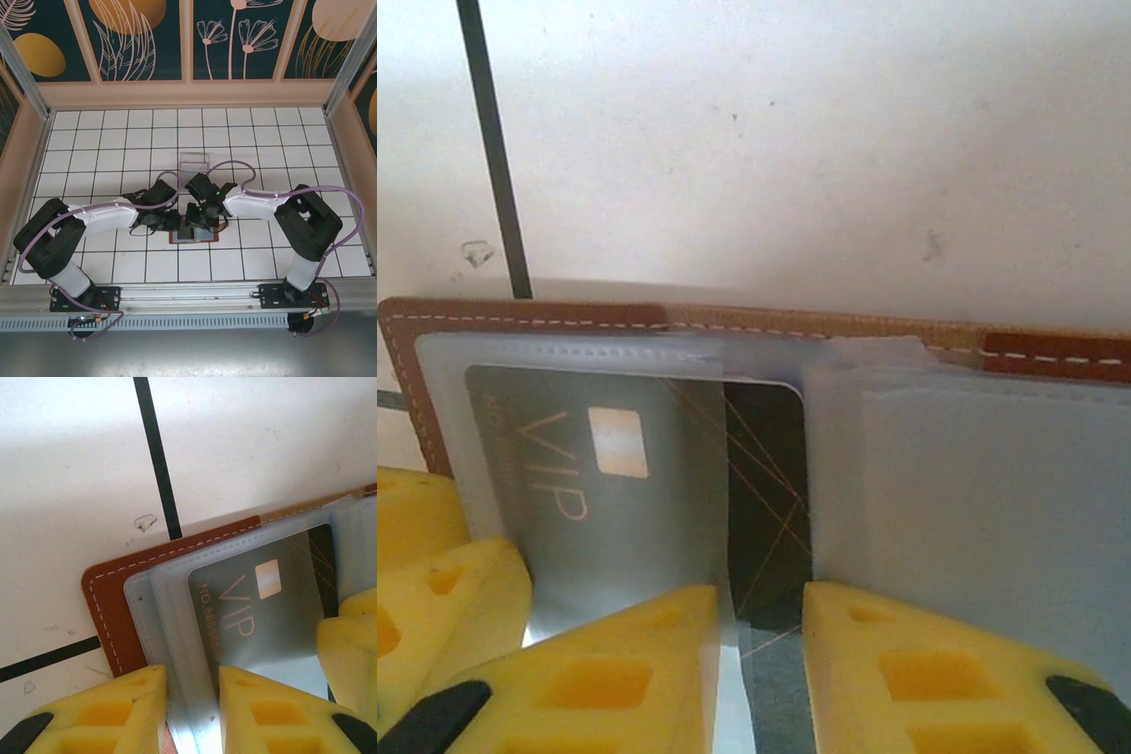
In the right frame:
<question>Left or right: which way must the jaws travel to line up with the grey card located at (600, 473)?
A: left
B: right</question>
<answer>A: left</answer>
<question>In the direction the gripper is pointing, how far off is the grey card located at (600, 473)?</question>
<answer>11 mm</answer>
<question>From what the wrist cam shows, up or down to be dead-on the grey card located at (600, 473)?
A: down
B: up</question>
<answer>B: up</answer>
